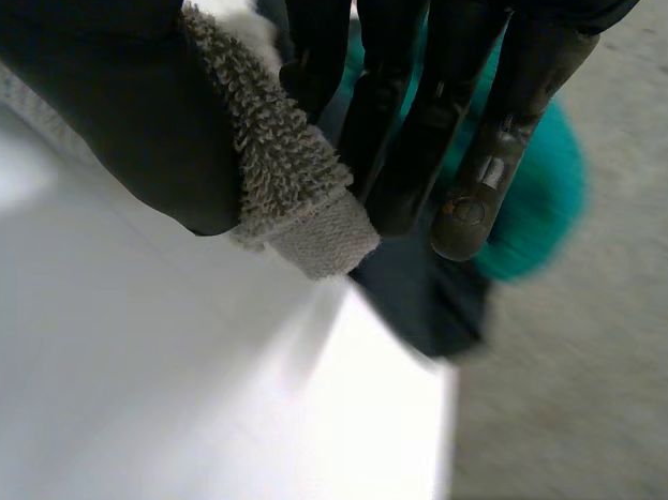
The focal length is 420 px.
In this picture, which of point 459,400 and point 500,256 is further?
point 459,400

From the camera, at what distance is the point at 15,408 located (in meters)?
0.10

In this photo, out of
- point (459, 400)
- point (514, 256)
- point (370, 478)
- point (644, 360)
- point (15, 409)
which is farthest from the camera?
point (459, 400)

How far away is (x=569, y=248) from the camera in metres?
0.67

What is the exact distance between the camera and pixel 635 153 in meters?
0.57

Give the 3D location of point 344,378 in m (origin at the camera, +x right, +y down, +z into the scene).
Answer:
(0.005, 0.057, 0.189)

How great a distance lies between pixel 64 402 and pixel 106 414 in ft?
0.04

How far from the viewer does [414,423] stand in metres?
0.21

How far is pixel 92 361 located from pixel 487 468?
3.589 feet

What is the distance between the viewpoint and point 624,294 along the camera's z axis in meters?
0.68

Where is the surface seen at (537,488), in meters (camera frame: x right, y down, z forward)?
(0.475, 0.558, 0.983)

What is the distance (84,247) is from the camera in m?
0.13

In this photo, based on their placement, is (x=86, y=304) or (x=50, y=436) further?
(x=86, y=304)

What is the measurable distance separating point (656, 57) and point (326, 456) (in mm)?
616

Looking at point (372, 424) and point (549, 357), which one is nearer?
point (372, 424)

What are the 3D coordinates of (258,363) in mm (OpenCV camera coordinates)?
(-29, 43, 160)

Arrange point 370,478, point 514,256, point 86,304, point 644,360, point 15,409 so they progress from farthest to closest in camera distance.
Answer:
point 644,360 → point 514,256 → point 370,478 → point 86,304 → point 15,409

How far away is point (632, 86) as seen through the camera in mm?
536

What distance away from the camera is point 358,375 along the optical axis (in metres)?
0.20

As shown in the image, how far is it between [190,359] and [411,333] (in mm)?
130

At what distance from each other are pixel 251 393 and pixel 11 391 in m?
0.07

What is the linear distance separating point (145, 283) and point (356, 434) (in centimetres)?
10.7

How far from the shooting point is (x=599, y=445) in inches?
33.76
